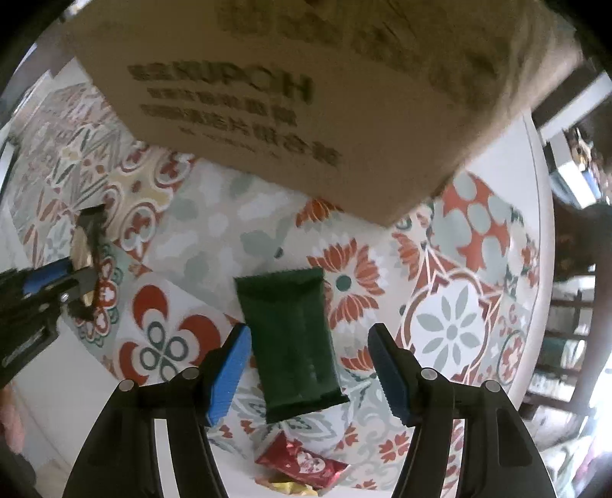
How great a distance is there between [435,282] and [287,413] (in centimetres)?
13.2

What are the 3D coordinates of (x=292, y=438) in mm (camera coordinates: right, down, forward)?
(-11, 117, 126)

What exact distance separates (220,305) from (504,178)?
0.28 meters

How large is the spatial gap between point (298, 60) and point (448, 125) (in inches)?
1.91

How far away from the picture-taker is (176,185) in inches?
5.90

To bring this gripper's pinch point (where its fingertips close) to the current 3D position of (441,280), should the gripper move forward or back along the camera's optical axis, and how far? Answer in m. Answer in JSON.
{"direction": "forward", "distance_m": 0.020}

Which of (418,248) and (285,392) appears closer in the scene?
(285,392)

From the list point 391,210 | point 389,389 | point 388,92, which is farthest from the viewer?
point 391,210

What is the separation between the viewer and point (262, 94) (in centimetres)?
7.1

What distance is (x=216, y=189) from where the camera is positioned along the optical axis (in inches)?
5.94

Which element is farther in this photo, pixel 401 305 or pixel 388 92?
pixel 401 305

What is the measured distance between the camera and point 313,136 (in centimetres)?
8.7

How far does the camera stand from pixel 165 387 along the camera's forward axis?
0.204 ft

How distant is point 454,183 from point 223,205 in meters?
0.18

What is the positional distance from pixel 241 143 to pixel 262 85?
0.05 m

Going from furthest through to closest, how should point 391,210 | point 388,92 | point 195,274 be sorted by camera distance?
point 195,274 > point 391,210 > point 388,92

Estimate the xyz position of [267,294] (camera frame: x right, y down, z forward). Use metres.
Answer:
(-0.024, 0.018, 0.134)

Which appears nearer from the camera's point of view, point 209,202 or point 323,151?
point 323,151

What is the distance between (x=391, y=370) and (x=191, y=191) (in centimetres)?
16.5

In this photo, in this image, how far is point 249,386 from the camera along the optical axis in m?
0.13

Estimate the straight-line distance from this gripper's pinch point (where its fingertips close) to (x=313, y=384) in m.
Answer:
0.04

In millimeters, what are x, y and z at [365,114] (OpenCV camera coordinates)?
(18, -49, 65)

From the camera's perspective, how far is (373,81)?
5.0 cm

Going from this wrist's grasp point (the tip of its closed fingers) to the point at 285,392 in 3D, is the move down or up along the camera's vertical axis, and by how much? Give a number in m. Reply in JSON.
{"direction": "down", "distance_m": 0.042}

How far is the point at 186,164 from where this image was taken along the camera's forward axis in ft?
0.50

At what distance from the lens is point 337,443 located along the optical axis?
12.8cm

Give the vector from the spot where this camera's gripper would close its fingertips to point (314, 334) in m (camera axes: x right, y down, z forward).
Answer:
(0.002, 0.005, 0.005)
